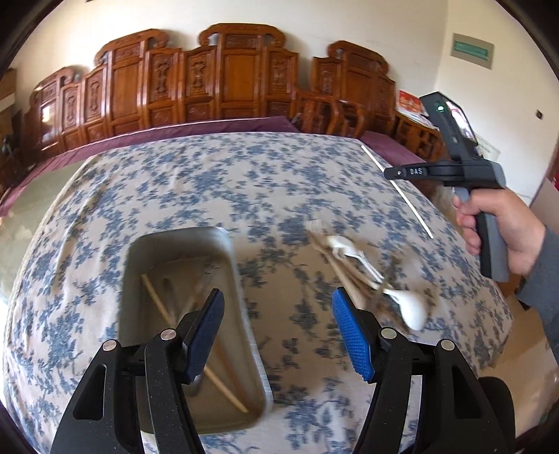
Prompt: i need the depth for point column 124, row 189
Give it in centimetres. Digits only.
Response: 36.0

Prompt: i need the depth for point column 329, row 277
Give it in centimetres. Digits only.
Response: 27.7

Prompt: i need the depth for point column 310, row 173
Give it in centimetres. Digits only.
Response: 47.1

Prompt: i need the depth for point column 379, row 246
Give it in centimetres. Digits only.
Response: 33.1

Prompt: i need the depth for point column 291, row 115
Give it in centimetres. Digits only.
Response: 116.3

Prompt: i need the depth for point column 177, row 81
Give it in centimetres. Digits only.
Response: 89.2

